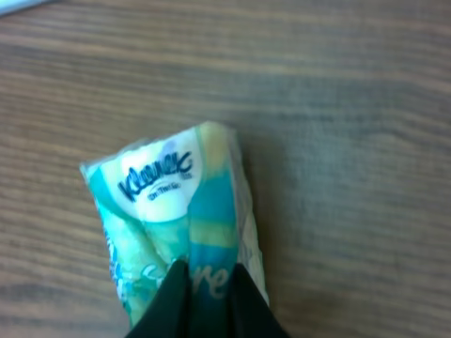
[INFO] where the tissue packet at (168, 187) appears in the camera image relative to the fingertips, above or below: above
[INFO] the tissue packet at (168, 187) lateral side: left
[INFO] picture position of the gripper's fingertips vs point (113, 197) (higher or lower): lower
